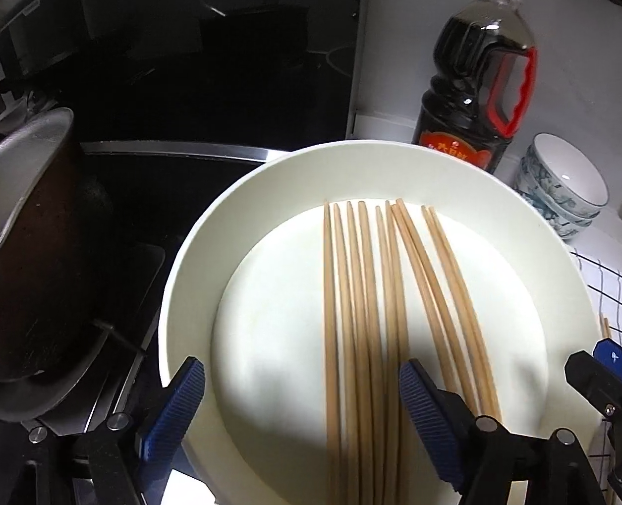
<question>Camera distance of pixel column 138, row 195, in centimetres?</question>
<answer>30.8 cm.</answer>
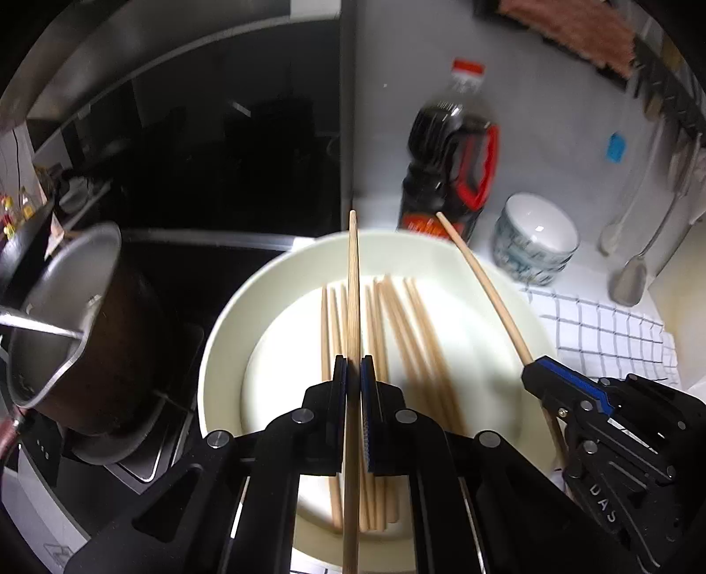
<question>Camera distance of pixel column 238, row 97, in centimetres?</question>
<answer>21.5 cm.</answer>
